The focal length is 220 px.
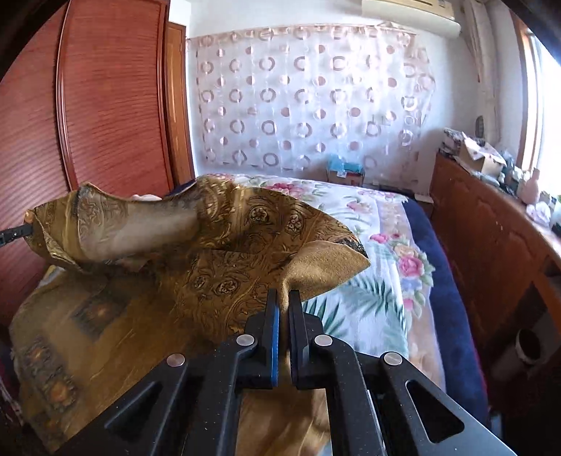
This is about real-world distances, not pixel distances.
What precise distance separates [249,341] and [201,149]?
2.39 meters

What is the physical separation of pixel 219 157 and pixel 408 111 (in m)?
1.80

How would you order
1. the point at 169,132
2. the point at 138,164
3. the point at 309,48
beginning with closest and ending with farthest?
the point at 138,164 < the point at 169,132 < the point at 309,48

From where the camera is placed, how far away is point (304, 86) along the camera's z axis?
1638 millimetres

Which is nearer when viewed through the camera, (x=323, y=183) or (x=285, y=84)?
(x=323, y=183)

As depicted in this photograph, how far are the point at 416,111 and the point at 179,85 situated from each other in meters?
2.12

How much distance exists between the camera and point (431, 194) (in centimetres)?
167.6

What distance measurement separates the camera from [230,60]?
64.24 inches

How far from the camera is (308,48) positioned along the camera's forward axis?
1451mm

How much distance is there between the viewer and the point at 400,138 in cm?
159.8

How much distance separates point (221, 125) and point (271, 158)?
1.969 ft

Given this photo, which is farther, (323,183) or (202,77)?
(202,77)

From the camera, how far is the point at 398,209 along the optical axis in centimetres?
109.3

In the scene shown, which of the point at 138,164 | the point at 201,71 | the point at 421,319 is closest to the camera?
the point at 421,319

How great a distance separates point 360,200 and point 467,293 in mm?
888

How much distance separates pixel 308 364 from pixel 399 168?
2020 mm

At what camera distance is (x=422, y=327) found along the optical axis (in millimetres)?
472

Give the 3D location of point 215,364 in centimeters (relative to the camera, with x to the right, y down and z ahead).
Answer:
(-2.1, 4.4, 6.2)

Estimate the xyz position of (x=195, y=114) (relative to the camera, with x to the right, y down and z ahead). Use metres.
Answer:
(-0.854, -1.151, 1.970)

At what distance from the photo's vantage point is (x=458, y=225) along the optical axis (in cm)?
120.1

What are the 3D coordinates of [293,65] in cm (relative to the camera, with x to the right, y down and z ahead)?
(10.3, -137.8, 156.2)

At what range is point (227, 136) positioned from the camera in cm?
202.0

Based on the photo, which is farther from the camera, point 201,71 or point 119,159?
point 201,71
